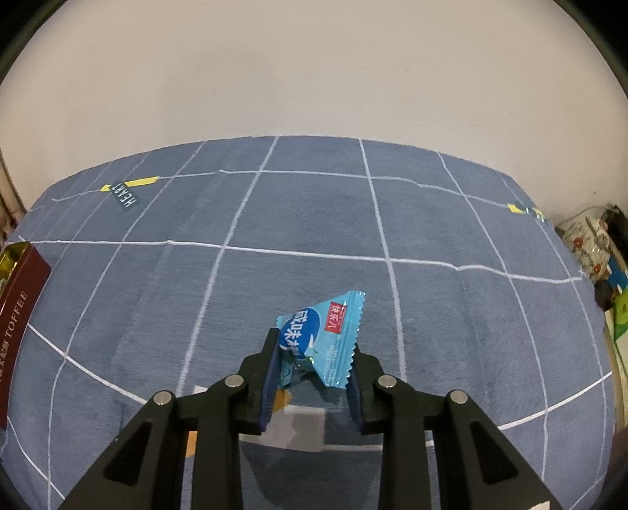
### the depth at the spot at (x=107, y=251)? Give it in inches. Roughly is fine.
7

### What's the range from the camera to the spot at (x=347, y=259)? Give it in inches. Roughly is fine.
7

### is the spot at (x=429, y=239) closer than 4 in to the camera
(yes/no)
No

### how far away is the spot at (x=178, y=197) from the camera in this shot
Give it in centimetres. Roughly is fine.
23

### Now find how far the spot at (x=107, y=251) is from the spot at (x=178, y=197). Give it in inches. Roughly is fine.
4

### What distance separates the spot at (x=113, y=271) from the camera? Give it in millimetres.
167

